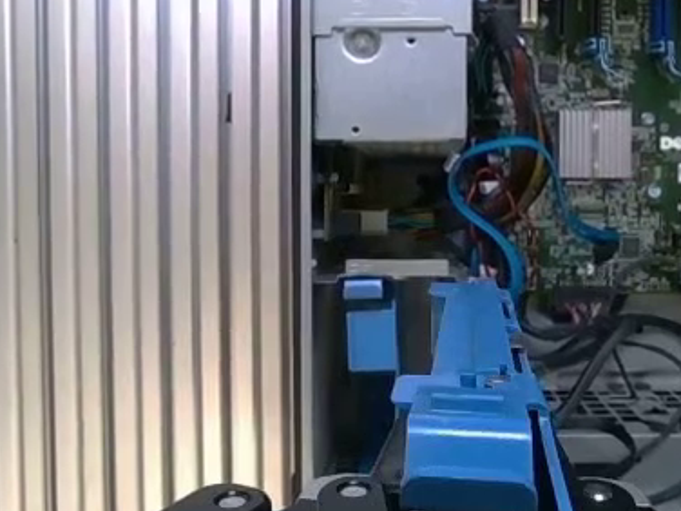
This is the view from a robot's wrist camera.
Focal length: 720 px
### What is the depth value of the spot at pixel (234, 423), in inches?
I'd estimate 18.7 in.

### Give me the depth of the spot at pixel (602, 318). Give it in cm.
42.7 cm from the camera.

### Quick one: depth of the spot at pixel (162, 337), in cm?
I'd say 47.5 cm.

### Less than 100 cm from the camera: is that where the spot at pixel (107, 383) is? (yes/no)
yes

